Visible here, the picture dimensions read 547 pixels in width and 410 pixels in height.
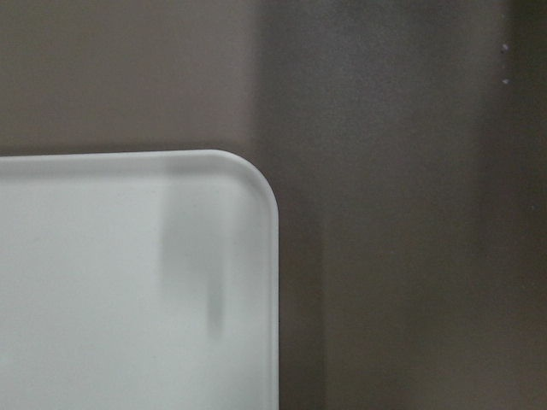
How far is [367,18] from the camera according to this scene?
204 millimetres

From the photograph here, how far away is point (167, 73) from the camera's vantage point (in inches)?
8.65

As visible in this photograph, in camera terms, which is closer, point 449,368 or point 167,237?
point 449,368

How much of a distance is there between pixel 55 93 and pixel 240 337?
0.175 meters

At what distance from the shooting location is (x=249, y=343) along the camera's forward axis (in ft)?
0.653

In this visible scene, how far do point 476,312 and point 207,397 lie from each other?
14.0 cm

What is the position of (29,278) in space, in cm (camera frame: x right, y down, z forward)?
(-14.1, 4.3, 22.7)

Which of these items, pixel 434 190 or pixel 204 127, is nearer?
pixel 434 190

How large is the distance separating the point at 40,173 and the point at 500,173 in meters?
0.242

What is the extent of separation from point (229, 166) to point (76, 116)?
3.92 inches

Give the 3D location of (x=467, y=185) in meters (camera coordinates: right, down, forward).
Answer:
(0.093, -0.009, 0.191)

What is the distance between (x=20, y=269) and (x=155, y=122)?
116 mm

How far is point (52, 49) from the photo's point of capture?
23.2 cm

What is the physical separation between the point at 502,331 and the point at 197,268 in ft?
0.499

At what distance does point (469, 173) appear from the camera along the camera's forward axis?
0.191m

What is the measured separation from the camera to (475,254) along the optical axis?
189 millimetres

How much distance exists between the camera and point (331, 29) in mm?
206

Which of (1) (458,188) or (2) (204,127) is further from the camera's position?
(2) (204,127)

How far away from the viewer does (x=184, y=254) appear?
21.0 centimetres

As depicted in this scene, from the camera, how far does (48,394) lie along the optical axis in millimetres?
218

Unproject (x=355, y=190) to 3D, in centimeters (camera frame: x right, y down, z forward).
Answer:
(4.1, -0.7, 19.9)
